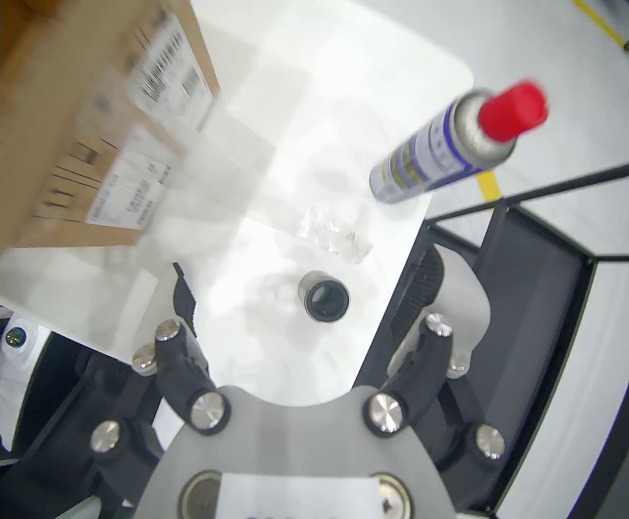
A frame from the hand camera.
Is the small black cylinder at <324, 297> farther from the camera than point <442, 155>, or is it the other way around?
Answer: small black cylinder at <324, 297>
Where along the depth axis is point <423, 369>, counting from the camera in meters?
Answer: 0.069
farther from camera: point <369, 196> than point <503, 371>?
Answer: no
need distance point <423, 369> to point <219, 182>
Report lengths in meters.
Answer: 0.308
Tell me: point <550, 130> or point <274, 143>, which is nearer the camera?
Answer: point <274, 143>
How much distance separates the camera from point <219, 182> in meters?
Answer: 0.307
